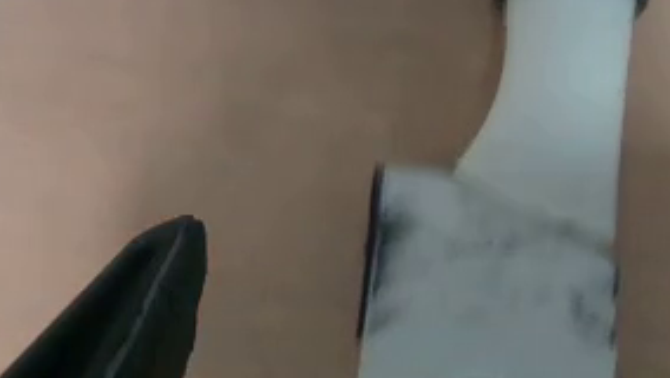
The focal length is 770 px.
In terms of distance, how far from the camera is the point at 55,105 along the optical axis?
0.195 meters

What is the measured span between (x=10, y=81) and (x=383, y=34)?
0.089 m

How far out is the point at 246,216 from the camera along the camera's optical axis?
7.25 inches

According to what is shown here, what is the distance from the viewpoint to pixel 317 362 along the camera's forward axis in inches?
6.82

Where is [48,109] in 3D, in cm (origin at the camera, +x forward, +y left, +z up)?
(19.5, 6.7, 1.8)

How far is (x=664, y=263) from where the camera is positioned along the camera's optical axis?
165 millimetres

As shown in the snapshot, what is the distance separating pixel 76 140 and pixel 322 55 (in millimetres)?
61

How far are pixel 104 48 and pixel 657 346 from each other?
14.7 centimetres

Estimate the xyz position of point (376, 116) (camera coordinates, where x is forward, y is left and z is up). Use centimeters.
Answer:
(18.7, -1.0, 1.7)

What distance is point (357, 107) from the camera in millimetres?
188

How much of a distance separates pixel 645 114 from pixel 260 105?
0.091m

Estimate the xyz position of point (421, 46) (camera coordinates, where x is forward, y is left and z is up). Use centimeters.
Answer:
(18.9, -2.1, 3.4)

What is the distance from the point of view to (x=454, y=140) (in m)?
0.182

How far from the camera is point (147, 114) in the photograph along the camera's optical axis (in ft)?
0.633

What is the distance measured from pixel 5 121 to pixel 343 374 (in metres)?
0.100

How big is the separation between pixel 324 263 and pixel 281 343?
0.021 metres

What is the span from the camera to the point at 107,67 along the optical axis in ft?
0.646

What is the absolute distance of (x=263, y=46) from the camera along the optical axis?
0.194m
